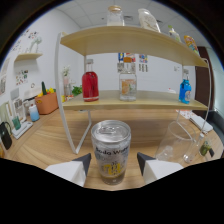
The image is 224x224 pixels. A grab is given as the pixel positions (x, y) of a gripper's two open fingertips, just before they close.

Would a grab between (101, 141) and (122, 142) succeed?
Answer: No

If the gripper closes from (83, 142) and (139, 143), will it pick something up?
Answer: Yes

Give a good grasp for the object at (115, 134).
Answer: [[86, 145], [135, 143]]

